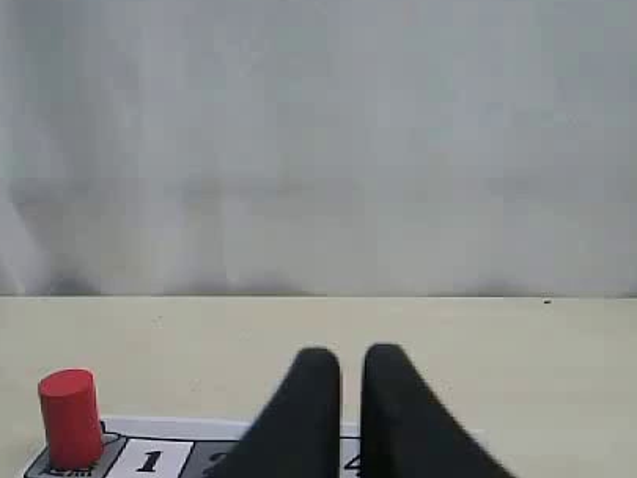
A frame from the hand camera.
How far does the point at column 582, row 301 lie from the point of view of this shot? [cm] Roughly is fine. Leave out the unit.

71

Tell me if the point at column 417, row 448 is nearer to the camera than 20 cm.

yes

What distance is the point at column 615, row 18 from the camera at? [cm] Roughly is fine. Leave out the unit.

63

